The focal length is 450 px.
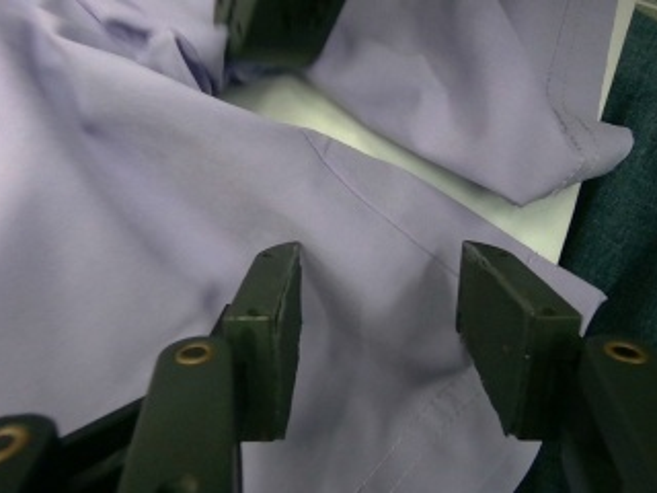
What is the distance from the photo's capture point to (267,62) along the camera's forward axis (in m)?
0.110

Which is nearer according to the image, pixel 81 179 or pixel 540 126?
pixel 81 179

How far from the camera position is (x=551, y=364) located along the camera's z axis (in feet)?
0.221

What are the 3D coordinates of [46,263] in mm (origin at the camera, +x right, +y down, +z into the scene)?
(-60, 4, 96)

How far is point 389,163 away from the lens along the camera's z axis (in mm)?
110

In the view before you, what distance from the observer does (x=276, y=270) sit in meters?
0.085

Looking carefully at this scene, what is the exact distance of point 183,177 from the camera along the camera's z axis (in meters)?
0.105

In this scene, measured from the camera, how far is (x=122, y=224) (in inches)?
4.00

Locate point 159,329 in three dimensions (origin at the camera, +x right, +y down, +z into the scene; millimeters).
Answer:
(-37, 18, 98)

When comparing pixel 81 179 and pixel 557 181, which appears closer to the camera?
pixel 81 179

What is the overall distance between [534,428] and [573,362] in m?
0.013

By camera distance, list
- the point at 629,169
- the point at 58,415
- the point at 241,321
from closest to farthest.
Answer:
1. the point at 241,321
2. the point at 58,415
3. the point at 629,169

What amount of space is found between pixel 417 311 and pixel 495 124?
0.064 m

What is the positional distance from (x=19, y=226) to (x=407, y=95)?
0.095 metres

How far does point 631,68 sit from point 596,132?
0.093 meters

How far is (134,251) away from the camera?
10.0 centimetres

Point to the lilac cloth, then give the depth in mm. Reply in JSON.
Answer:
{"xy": [113, 206], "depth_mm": 103}

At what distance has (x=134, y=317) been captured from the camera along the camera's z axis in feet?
0.320
